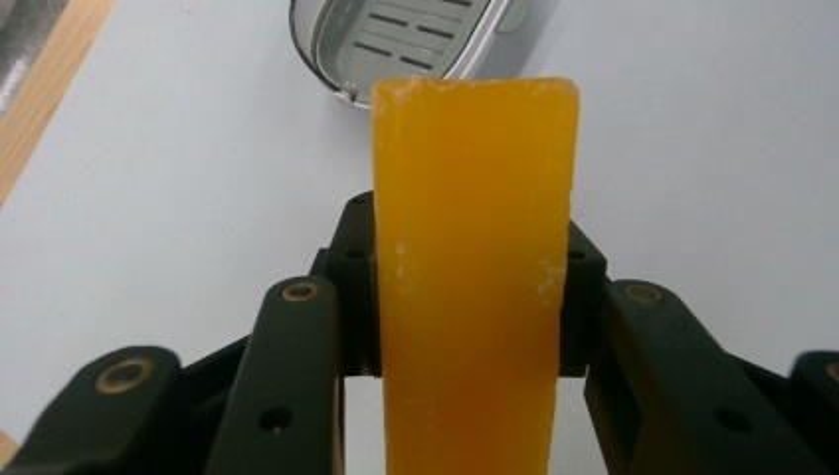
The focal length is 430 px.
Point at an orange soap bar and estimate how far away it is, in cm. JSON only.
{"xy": [473, 139], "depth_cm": 6.9}
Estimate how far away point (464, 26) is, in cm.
19.3
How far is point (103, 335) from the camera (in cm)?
26.6
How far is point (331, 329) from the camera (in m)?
0.068
